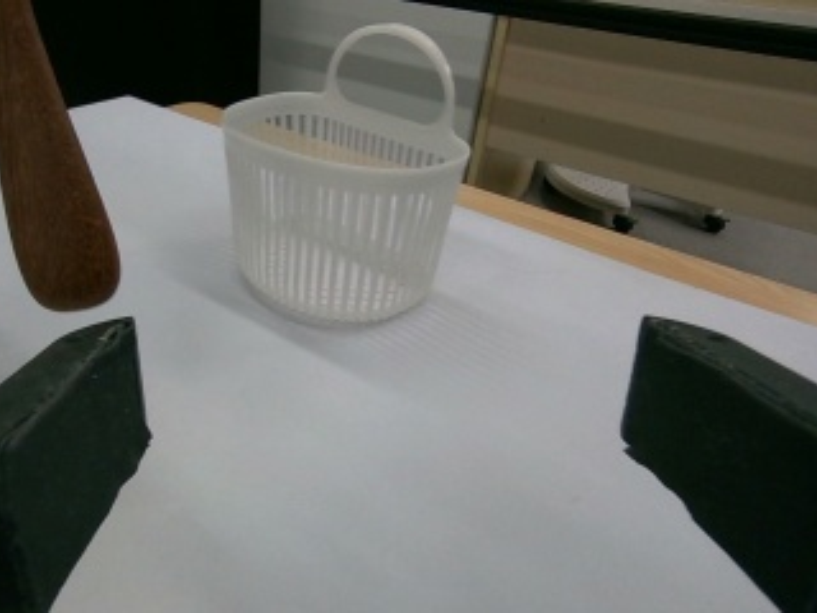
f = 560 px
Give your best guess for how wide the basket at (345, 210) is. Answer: About 12.6 centimetres.
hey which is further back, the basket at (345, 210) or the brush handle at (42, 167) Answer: The basket.
